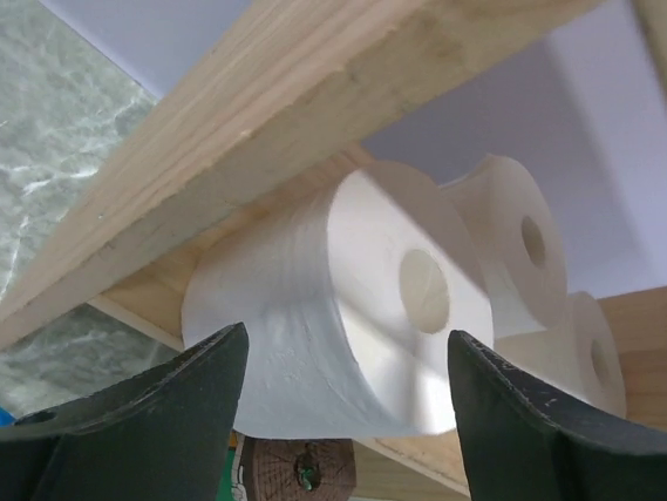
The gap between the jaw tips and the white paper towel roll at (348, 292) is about 15 mm.
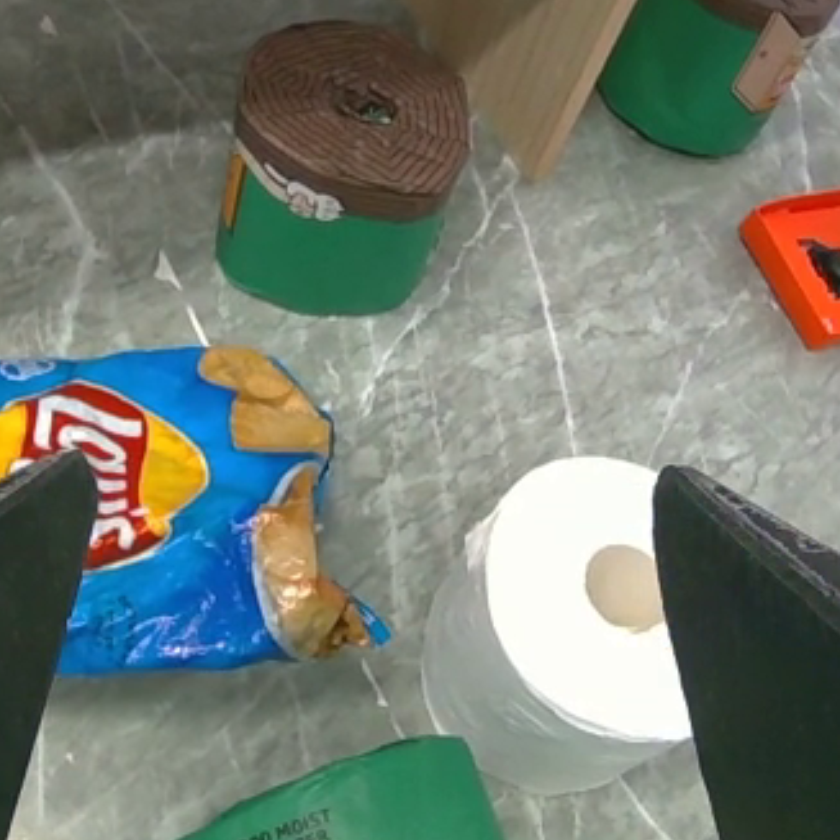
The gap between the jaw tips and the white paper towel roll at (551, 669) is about 230 mm.
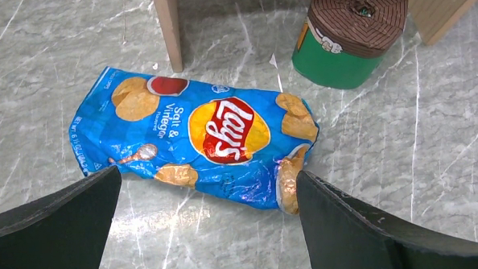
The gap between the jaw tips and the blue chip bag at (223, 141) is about 204 mm.
